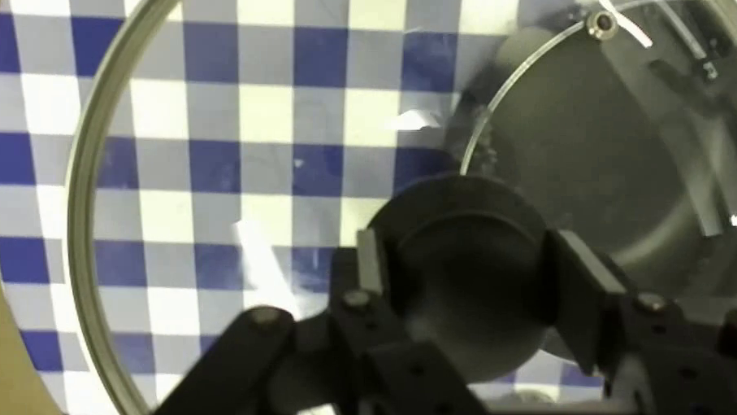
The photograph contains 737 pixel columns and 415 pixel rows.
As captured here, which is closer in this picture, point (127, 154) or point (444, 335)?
point (444, 335)

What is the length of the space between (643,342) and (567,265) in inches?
1.80

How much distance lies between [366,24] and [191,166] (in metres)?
0.176

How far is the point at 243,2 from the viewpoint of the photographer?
1.405 ft

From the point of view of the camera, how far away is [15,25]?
0.429 meters

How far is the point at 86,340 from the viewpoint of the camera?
20.0 cm

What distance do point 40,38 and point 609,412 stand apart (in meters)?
0.465

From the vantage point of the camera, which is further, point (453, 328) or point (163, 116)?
point (163, 116)

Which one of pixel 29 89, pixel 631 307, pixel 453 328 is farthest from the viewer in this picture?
pixel 29 89

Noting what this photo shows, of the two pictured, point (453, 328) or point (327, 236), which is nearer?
point (453, 328)

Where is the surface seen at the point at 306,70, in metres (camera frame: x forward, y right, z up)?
(0.447, -0.047, 0.103)

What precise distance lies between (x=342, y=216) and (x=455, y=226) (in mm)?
337

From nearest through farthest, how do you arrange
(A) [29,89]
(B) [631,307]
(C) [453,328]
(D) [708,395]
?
1. (D) [708,395]
2. (B) [631,307]
3. (C) [453,328]
4. (A) [29,89]

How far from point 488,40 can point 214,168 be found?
0.764 feet

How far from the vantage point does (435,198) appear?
16.3 cm

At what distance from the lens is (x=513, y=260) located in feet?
0.506

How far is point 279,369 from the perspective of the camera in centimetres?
10.7

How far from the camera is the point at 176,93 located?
1.478 feet

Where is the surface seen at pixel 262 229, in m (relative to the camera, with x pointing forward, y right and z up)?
(0.492, -0.088, -0.018)

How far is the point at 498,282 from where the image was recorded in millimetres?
155

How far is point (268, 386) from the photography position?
0.336 ft

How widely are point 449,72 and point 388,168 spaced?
88mm

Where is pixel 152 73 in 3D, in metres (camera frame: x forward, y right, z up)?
(0.444, -0.163, 0.101)
